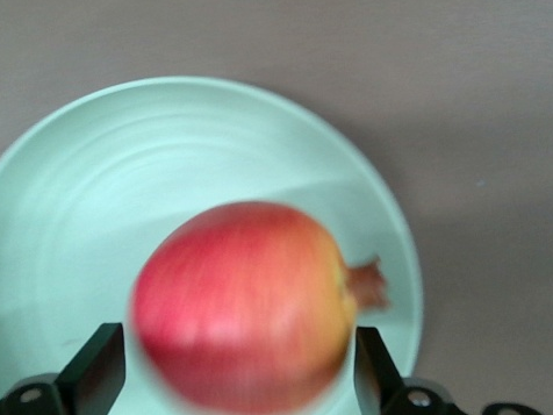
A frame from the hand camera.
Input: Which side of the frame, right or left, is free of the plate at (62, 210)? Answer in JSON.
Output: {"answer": "right"}
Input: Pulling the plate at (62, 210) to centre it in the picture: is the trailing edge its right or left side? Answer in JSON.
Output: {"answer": "left"}
